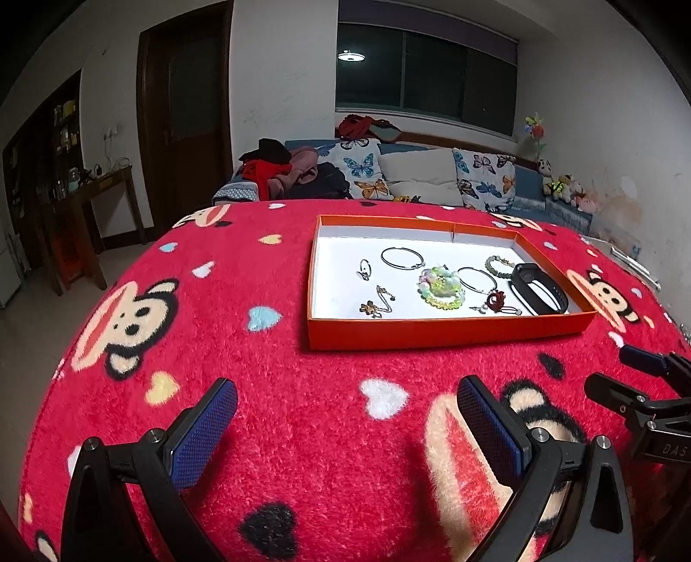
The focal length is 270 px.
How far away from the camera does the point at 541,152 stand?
5.881ft

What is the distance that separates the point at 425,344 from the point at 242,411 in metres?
0.14

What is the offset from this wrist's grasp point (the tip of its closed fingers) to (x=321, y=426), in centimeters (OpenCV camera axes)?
(-1.4, 3.9, 1.3)

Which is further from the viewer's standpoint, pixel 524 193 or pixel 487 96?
pixel 487 96

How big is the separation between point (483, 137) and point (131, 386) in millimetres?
3103

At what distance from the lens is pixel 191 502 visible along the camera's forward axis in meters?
0.09

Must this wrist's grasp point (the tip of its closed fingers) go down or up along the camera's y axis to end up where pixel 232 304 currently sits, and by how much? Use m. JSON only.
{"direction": "up", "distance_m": 0.031}

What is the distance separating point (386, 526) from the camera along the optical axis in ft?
0.31

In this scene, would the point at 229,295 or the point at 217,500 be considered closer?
the point at 217,500

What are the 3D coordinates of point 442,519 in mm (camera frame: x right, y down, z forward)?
(50, 113, 95)

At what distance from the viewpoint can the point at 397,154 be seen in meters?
1.57

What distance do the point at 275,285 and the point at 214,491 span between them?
19.2 centimetres

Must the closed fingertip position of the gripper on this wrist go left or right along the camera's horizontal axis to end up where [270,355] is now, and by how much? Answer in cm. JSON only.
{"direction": "left", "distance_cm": 5.5}

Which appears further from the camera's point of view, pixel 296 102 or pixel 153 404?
pixel 296 102

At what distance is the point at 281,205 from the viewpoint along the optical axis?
0.46 m

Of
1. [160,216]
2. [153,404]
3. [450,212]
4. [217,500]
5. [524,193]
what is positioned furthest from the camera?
[160,216]

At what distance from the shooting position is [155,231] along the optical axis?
1.96m

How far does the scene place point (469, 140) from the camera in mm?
2137

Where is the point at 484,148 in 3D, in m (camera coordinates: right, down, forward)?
(1.426, -1.566, 2.128)

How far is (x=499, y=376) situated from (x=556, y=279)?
7.60 inches

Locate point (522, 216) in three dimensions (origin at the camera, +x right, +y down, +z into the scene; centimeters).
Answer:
(134.0, -63.9, 162.1)

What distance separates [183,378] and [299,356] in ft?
0.29

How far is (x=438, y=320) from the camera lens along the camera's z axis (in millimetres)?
173

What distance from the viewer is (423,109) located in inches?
83.09

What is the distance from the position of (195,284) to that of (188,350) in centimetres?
9.8

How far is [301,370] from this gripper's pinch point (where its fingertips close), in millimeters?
56

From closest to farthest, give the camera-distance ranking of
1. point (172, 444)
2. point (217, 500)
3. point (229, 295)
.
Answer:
point (172, 444)
point (217, 500)
point (229, 295)
